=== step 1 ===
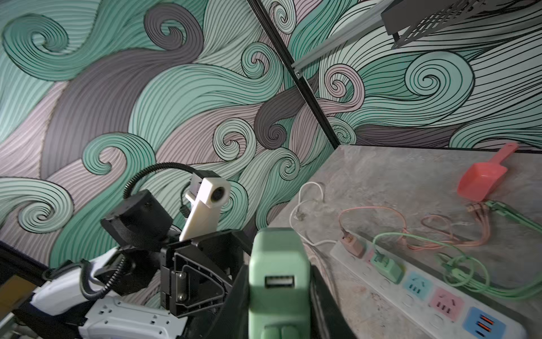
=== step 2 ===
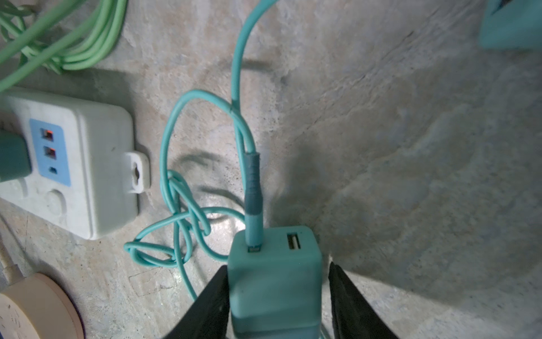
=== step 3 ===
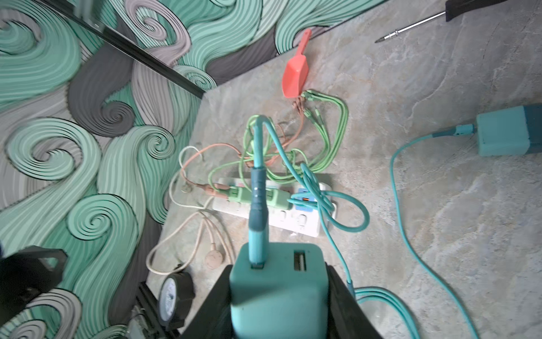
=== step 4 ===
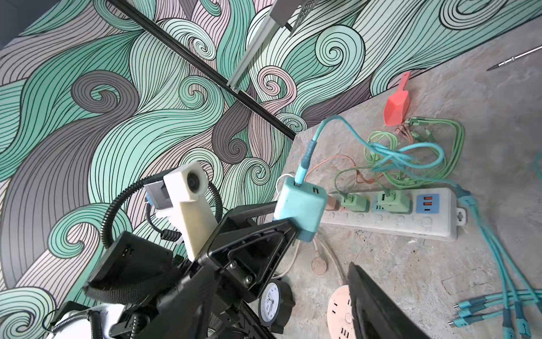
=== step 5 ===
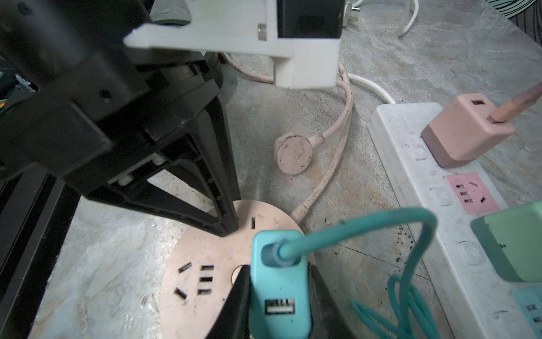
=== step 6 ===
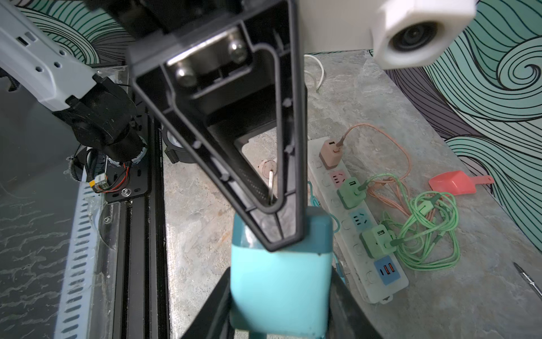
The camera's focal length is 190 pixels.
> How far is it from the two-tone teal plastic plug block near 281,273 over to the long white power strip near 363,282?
301 millimeters.
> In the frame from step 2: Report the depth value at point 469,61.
70 millimeters.
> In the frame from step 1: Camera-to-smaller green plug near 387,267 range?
338 millimeters.
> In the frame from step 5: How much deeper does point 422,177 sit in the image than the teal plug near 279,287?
91 millimeters.
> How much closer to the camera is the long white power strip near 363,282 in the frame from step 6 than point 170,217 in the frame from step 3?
381 millimeters.
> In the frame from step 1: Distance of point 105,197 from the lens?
595 millimeters.
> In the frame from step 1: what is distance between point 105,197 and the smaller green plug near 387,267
783 millimeters.
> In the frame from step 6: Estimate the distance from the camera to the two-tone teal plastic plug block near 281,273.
73 millimeters.
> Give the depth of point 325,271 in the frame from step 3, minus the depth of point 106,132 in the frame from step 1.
-499 millimeters.
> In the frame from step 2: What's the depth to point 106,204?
118 millimeters.
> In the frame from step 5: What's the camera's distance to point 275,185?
186 millimeters.
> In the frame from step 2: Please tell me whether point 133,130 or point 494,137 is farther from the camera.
Point 133,130.
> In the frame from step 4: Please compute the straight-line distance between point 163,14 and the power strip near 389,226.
937 millimeters.
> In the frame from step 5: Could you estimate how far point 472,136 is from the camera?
145 millimeters.
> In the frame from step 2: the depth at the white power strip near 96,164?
110 millimeters.
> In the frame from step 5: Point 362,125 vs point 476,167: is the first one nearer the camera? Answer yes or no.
No.
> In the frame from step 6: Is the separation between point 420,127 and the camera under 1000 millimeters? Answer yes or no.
Yes.
